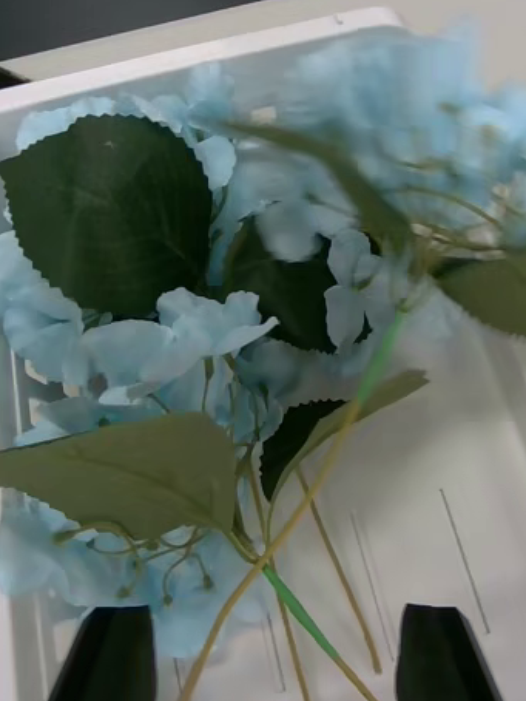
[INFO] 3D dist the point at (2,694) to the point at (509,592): 0.240m
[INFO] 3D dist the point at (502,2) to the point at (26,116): 0.384m
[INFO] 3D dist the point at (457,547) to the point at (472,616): 0.034m
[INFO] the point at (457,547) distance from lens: 0.324m
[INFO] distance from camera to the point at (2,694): 0.228m
